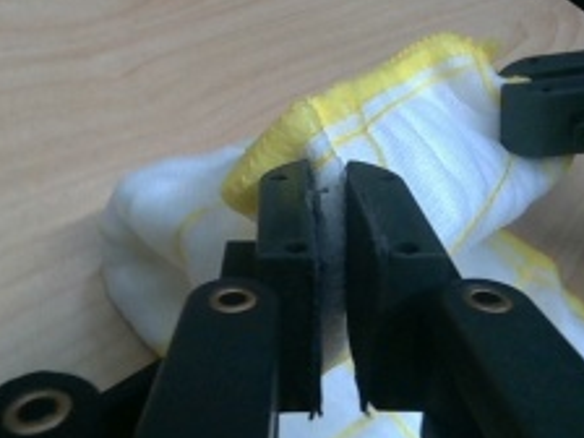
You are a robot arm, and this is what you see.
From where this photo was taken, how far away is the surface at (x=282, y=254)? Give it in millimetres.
~79 mm
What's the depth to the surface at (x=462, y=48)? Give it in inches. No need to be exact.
~6 in
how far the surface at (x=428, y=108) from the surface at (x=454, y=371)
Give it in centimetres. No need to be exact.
~9 cm
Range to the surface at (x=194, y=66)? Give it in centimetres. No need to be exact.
~23 cm
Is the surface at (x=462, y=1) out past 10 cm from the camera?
Yes
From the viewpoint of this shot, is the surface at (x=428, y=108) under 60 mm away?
No
